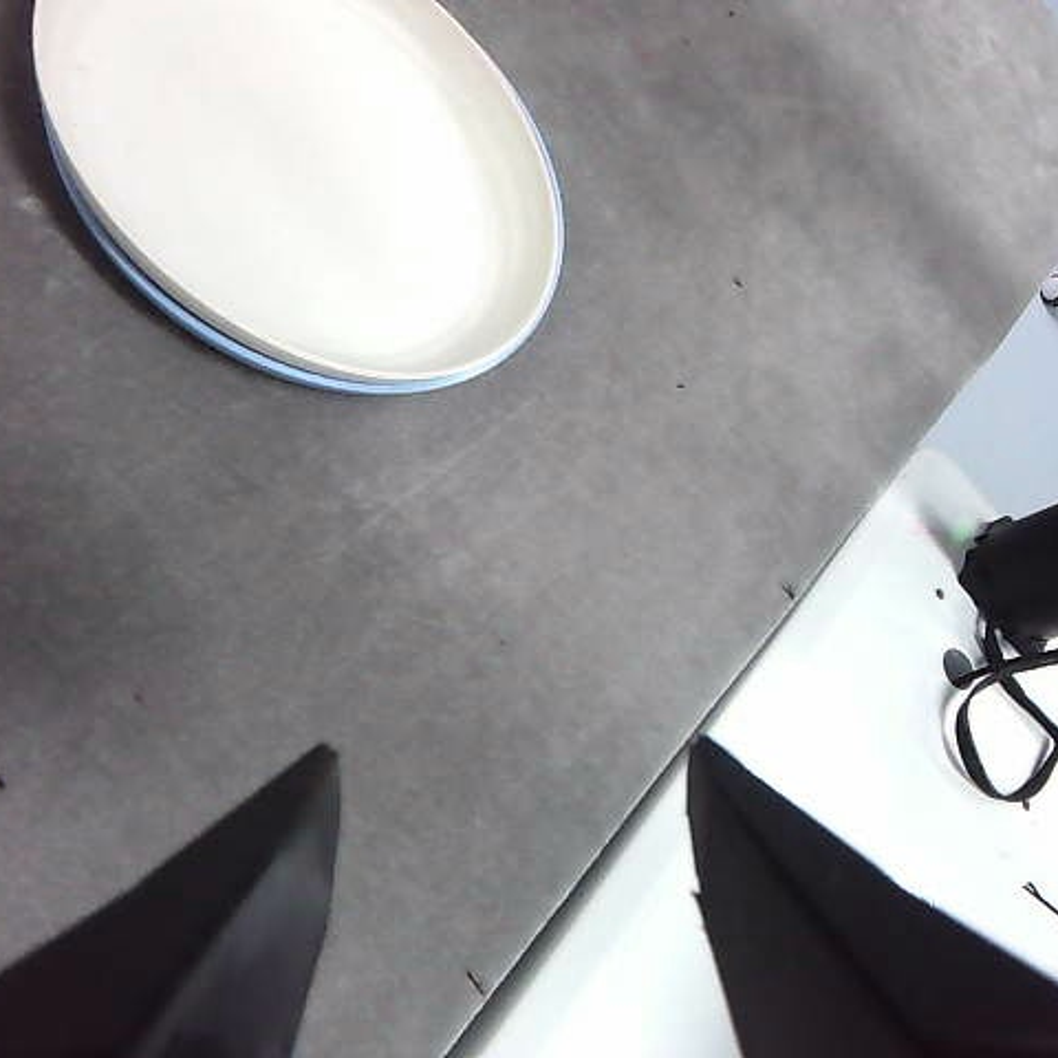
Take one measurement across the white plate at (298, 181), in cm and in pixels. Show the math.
True size: about 19.3 cm
Edge pixels: (71, 197), (560, 197)
Size in pixels = 560 - 71 = 489 px
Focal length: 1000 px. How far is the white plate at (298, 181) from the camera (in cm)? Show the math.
Distance from the camera = focal length * true size / size in pixels = 1000 * 19.3 / 489 = 39.5 cm
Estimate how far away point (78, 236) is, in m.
0.342
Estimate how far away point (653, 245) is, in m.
0.485
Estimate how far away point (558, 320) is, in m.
0.440
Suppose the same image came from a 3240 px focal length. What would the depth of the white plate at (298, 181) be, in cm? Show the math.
Distance from the camera = focal length * true size / size in pixels = 3240 * 19.3 / 489 = 127.9 cm
